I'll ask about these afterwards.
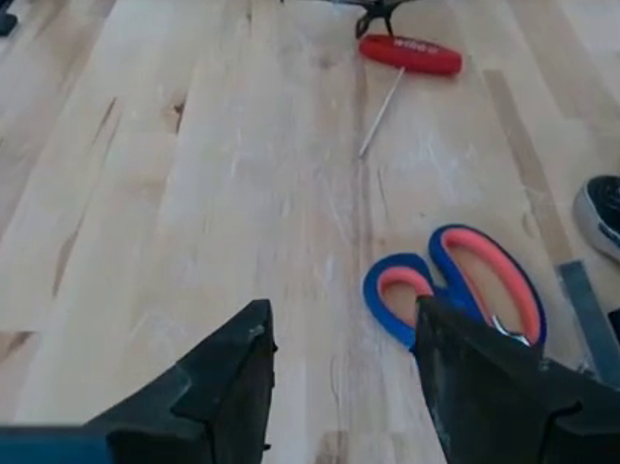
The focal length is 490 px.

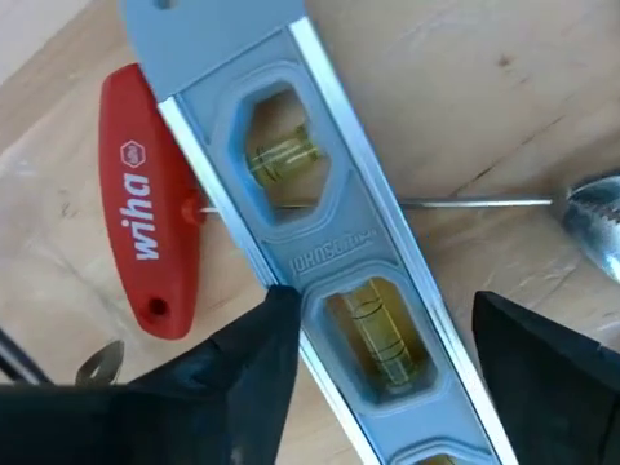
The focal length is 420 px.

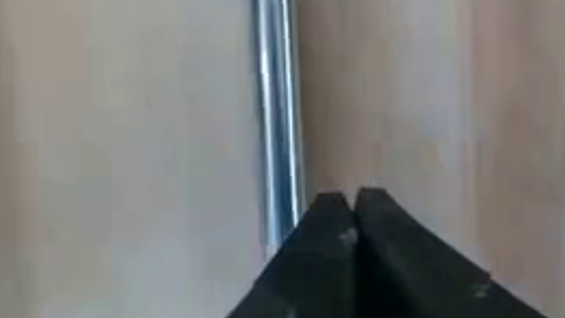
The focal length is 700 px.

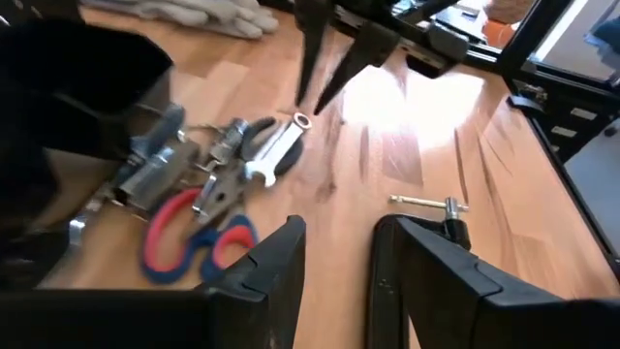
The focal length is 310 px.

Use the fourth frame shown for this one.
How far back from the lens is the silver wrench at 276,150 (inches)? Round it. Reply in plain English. I'd say 11 inches.
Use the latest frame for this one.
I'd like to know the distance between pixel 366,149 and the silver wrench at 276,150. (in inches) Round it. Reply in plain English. Approximately 4 inches.
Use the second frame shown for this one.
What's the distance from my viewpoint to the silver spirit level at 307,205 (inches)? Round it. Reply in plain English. That's 4 inches.
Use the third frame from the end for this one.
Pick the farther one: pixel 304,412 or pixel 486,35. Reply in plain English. Pixel 304,412 is deeper.
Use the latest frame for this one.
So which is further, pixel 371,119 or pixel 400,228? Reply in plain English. Pixel 371,119, I'd say.
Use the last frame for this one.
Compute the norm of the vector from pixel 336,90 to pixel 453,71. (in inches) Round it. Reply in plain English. The distance is about 15 inches.
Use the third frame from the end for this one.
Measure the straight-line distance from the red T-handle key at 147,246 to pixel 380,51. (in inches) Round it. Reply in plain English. approx 3 inches
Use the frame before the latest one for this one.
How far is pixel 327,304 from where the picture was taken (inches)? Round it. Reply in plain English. About 3 inches from the camera.
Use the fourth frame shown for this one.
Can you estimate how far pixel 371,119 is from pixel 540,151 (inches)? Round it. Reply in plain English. Approximately 9 inches.
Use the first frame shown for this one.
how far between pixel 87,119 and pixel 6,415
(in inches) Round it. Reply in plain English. 8 inches
